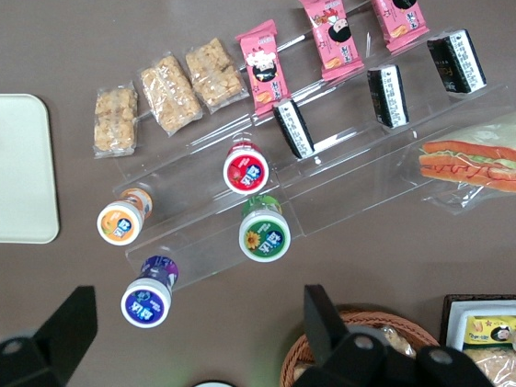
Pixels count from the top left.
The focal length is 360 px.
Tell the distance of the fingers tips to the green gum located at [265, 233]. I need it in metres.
From the end effector fingertips to the green gum located at [265, 233] it is 0.227 m.
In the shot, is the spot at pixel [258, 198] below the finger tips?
No.
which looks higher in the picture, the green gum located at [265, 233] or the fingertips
In the picture, the green gum located at [265, 233] appears higher than the fingertips.
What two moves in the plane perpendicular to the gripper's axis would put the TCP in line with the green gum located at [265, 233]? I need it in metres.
The sideways and vertical offset from the gripper's axis to the green gum located at [265, 233] is 0.050 m to the right and 0.045 m down.
